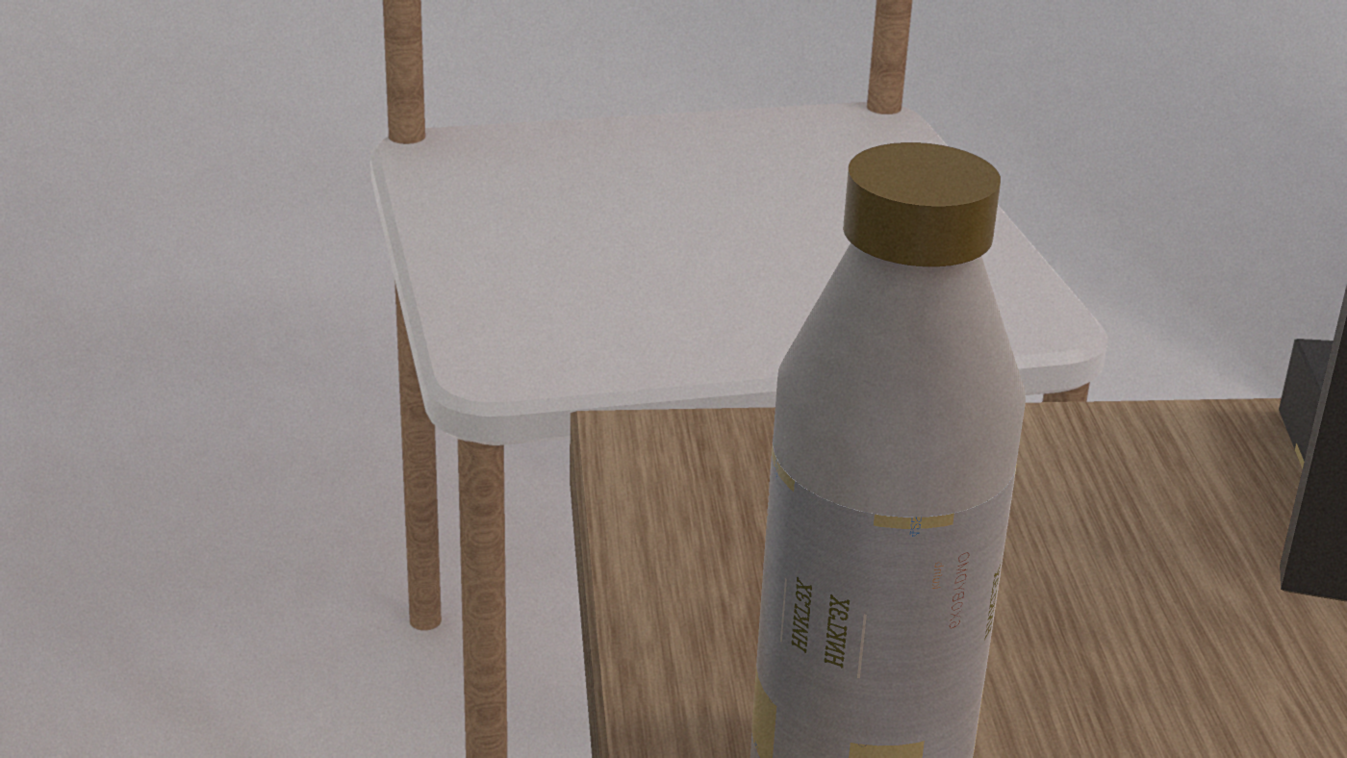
Depth of the bottle at (891,475) from the viewer, in cm? A rough figure will do. Format: JSON -> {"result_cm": 39}
What depth does the camera see the point at (727,213) at, in cm? A rough figure will do. Format: JSON -> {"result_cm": 138}
how far away is the point at (1309,464) from the camera in this shot
(Unit: cm) A rough figure will do. Format: JSON -> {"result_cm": 35}
